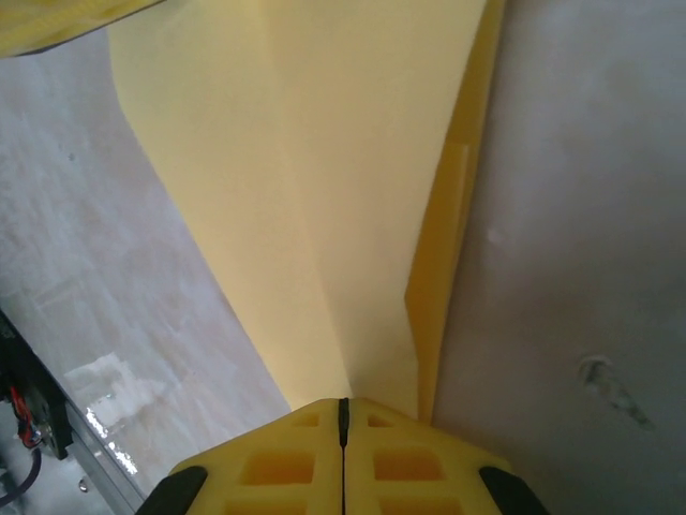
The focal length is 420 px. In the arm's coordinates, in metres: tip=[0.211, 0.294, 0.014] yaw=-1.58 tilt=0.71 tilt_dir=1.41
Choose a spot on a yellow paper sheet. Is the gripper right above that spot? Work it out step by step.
Yellow paper sheet: at (323, 161)
Going straight down, the gripper lands at: (357, 412)
Error right in the picture ~ -0.007 m
Error up in the picture ~ 0.056 m
Picture right, in the arm's axes = (cos(yaw), sin(yaw)) = (cos(-1.58), sin(-1.58)) = (-0.009, -1.000)
Picture up, in the arm's axes = (-sin(yaw), cos(yaw)) = (1.000, -0.009)
Move = error right * picture right + error up * picture up = -0.007 * (-0.009, -1.000) + 0.056 * (1.000, -0.009) = (0.056, 0.006) m
Goal = tip + move = (0.211, 0.294) + (0.056, 0.006) = (0.267, 0.300) m
Distance to move = sqrt(0.056**2 + 0.006**2) = 0.056 m
Lined up (within 0.02 m)? 0.056 >= 0.02, so no
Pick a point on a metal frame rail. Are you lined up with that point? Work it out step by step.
Metal frame rail: at (102, 460)
Going straight down, the gripper lands at: (357, 412)
Error right in the picture ~ -0.203 m
Error up in the picture ~ -0.146 m
Picture right, in the arm's axes = (cos(yaw), sin(yaw)) = (cos(-1.58), sin(-1.58)) = (-0.009, -1.000)
Picture up, in the arm's axes = (-sin(yaw), cos(yaw)) = (1.000, -0.009)
Move = error right * picture right + error up * picture up = -0.203 * (-0.009, -1.000) + (-0.146) * (1.000, -0.009) = (-0.144, 0.204) m
Goal = tip + move = (0.211, 0.294) + (-0.144, 0.204) = (0.067, 0.498) m
Distance to move = sqrt((-0.144)**2 + 0.204**2) = 0.250 m
Lined up (within 0.02 m)? 0.250 >= 0.02, so no
